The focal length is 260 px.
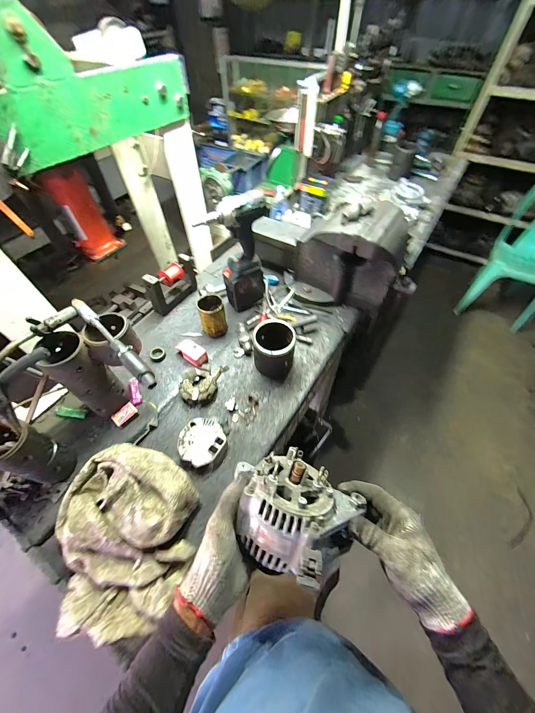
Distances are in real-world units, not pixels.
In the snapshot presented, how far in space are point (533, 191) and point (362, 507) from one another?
8.817 ft

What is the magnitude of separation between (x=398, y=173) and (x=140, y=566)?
1.830 metres

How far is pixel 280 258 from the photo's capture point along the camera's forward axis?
931mm

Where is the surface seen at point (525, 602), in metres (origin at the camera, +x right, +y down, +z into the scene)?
(1.119, 1.066, 1.140)

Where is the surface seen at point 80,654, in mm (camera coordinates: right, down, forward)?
(-782, 1243, 1099)

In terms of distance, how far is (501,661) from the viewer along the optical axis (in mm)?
264

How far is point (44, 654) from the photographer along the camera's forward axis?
1.062 m

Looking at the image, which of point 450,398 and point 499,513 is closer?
point 499,513

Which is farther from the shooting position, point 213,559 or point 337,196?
point 337,196

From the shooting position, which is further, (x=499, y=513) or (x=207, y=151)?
(x=207, y=151)

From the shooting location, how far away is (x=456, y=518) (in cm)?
135.0

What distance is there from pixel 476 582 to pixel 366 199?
1.859 metres

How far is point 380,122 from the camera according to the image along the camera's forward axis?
57.69 inches

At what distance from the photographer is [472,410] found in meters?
1.658

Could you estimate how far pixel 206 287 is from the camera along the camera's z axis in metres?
0.880

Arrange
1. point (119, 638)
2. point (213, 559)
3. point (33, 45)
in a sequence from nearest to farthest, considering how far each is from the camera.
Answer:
point (213, 559), point (119, 638), point (33, 45)

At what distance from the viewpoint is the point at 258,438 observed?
651 mm

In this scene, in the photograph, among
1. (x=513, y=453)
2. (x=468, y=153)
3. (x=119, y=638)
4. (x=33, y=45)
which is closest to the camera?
(x=119, y=638)

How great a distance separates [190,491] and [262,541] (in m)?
0.275

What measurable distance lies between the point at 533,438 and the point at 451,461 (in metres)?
0.526

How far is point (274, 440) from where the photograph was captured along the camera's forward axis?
25.63 inches

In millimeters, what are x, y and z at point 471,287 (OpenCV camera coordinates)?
(1593, -540, 2052)

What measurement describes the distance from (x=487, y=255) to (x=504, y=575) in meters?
2.141
